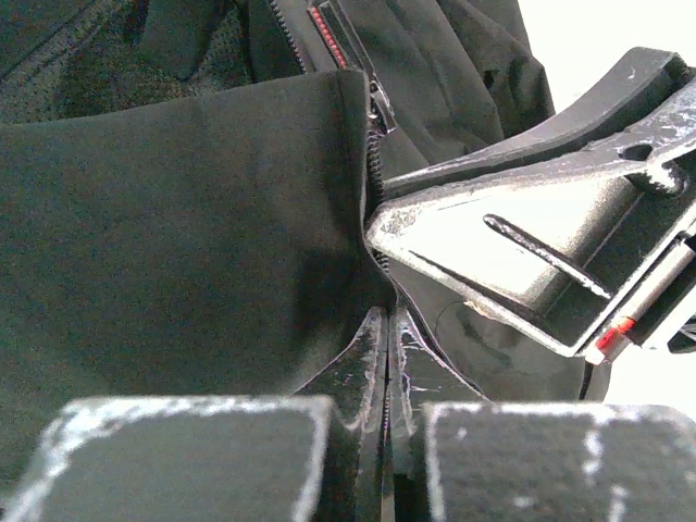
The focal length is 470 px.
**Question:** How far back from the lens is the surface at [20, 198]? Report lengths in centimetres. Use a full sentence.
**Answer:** The surface at [20, 198] is at a depth of 14.5 centimetres.

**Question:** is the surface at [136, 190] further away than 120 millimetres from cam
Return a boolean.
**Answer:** True

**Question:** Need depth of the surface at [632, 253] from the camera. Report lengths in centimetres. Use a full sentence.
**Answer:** From the viewpoint of this photo, the surface at [632, 253] is 13.6 centimetres away.

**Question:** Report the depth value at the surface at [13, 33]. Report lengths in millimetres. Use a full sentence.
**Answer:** The distance from the camera to the surface at [13, 33] is 157 millimetres.

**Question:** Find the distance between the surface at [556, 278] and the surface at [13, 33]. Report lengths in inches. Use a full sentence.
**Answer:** The direct distance between the surface at [556, 278] and the surface at [13, 33] works out to 7.5 inches.

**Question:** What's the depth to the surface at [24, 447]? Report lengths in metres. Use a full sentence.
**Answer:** The camera sees the surface at [24, 447] at a depth of 0.151 metres.

